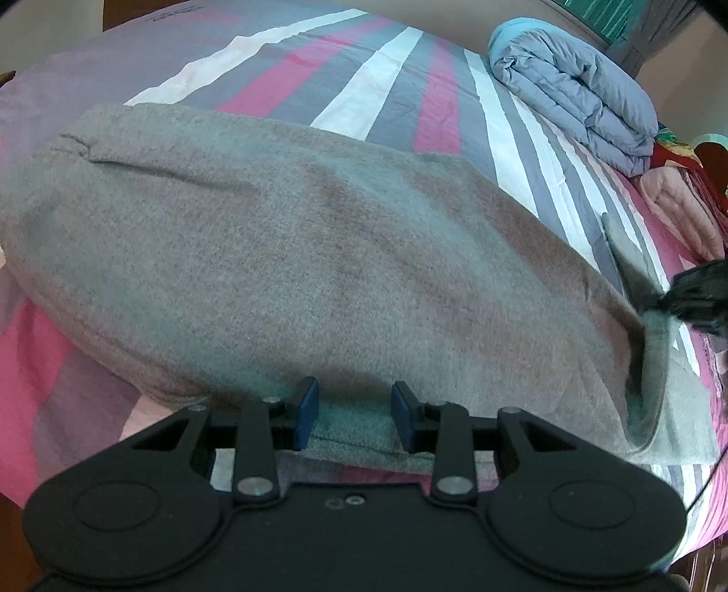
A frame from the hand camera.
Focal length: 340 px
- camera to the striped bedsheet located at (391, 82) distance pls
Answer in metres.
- roughly 0.392 m
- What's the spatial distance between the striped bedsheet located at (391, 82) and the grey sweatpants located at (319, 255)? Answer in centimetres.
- roughly 36.9 cm
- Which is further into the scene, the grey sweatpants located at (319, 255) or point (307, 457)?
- the grey sweatpants located at (319, 255)
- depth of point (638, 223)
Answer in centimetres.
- roughly 50.4 cm
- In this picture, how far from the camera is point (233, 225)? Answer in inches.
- roughly 6.4 in
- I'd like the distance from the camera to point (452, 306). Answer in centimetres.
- roughly 17.9 cm
